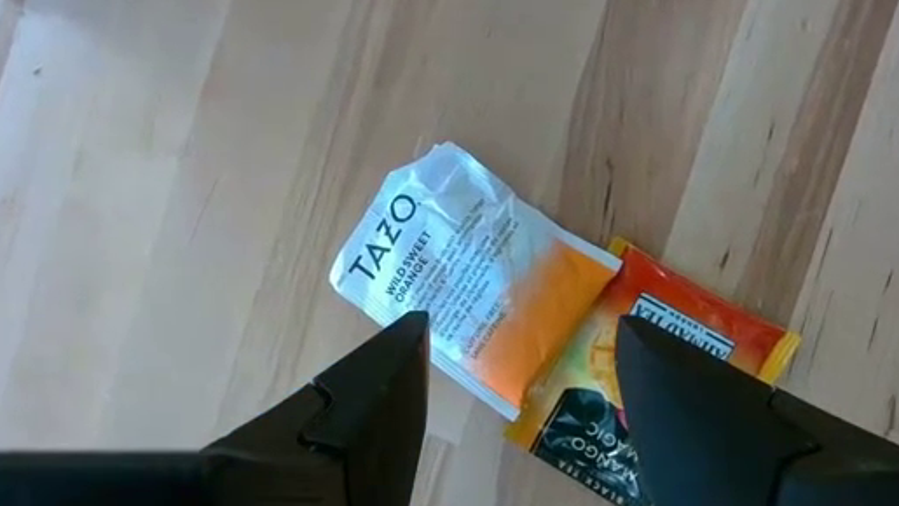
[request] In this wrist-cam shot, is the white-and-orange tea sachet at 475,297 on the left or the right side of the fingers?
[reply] Left.
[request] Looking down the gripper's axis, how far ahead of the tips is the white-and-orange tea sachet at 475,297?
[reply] Around 7.1 cm.
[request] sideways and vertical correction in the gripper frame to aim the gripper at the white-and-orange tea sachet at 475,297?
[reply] 1.2 cm to the left, 2.4 cm down.
